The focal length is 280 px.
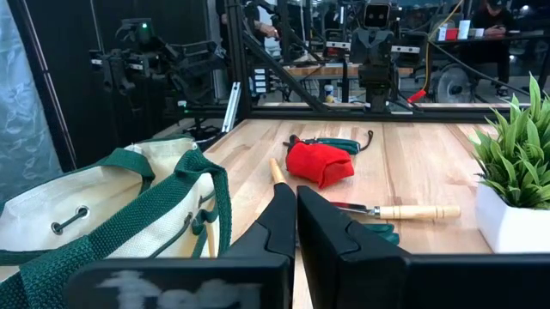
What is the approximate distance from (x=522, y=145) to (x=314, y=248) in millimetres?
283

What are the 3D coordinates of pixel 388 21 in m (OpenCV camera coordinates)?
(0.214, -0.243, 0.517)

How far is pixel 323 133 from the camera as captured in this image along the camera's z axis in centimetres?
66.2

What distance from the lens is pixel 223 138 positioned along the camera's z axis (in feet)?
2.226

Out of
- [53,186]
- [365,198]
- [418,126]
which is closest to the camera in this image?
[53,186]

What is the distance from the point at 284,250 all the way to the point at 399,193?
399 millimetres

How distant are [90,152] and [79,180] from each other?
257.3cm

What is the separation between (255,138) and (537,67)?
461.6cm

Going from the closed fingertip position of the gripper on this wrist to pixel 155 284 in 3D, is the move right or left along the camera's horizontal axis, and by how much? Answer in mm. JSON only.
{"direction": "left", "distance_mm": 26}

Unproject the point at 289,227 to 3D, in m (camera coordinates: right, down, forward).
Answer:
(0.004, 0.019, 0.071)

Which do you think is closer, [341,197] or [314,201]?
[314,201]

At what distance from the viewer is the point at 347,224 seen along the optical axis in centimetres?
7.2

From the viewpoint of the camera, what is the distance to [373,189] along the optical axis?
42.9 cm

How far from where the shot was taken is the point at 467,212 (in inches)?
14.20

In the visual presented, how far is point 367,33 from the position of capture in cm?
51.9

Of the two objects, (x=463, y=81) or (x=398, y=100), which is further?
(x=463, y=81)

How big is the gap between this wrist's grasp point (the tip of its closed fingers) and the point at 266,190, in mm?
343

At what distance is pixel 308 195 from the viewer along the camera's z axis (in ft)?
0.309

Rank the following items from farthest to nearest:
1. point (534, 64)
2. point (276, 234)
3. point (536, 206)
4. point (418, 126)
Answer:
point (534, 64) → point (418, 126) → point (536, 206) → point (276, 234)

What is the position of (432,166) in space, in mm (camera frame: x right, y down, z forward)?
(274, 24, 476)

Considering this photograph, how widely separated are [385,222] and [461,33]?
4.042 meters

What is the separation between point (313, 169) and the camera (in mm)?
434

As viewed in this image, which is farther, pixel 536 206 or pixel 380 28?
pixel 380 28

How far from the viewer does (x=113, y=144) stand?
2.625 m

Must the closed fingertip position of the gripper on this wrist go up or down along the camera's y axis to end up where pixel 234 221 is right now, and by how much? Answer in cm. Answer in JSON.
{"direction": "down", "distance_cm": 7.4}

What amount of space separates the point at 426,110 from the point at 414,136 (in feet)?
0.449

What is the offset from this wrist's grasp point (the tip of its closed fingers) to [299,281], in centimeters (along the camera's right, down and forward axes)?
(1.7, 11.2, 17.4)
